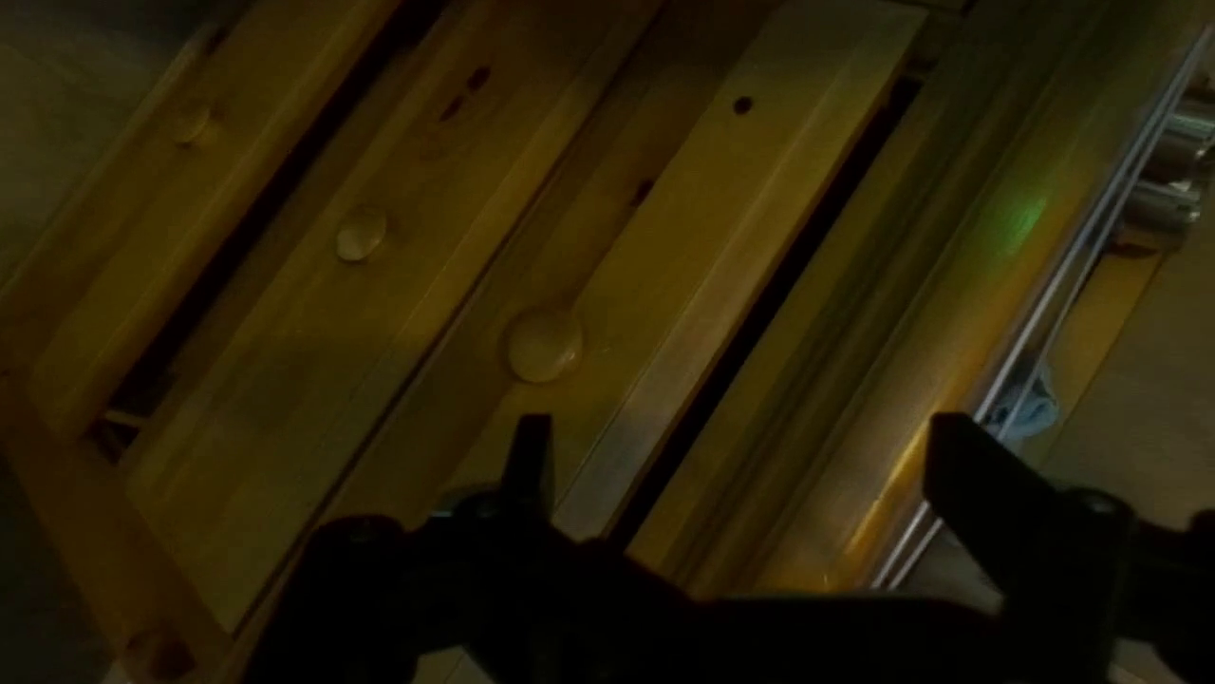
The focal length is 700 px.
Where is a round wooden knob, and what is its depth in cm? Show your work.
Location: (546, 331)
Endpoints: (506, 346), (582, 346)
Size in pixels = 582 - 506 = 76 px
Real size ≈ 4.3 cm
Depth = focal length × real size / size in pixels = 700 × 4.3 / 76 = 39.6 cm
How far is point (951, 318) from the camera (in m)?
0.303
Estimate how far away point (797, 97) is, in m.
0.386
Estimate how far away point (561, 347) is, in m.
0.371
